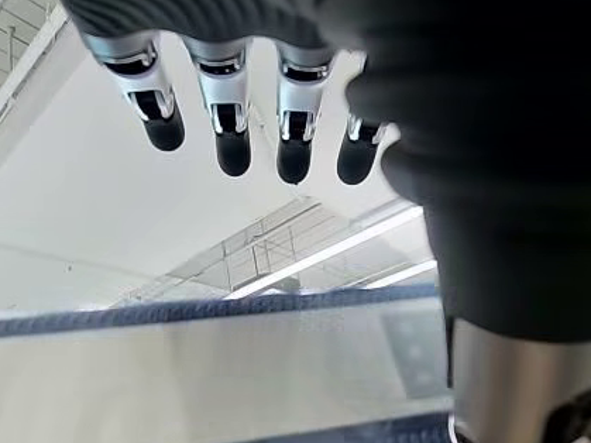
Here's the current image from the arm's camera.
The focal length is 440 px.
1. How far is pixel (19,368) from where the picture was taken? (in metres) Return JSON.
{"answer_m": 0.099}
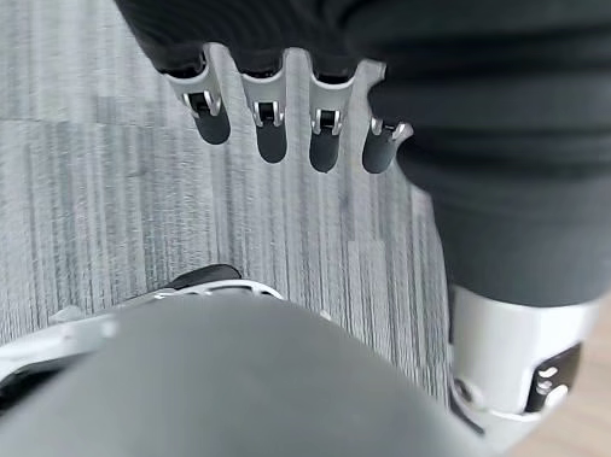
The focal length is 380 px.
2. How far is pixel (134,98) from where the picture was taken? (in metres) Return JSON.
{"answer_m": 0.579}
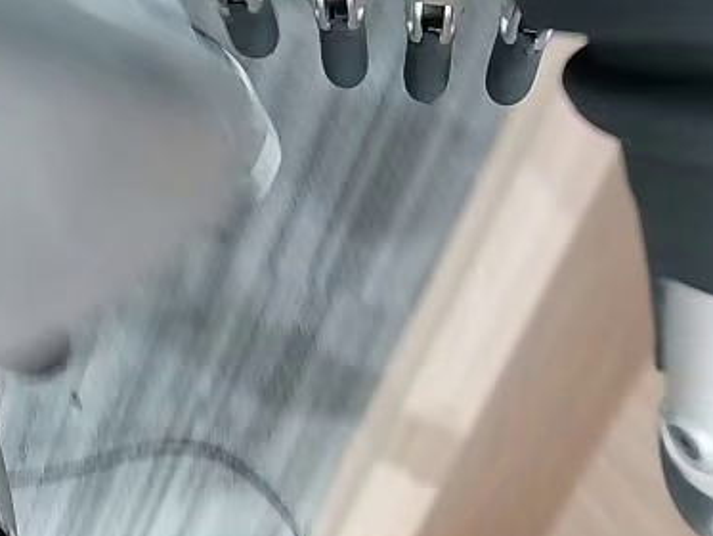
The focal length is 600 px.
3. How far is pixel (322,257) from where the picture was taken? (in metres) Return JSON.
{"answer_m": 0.656}
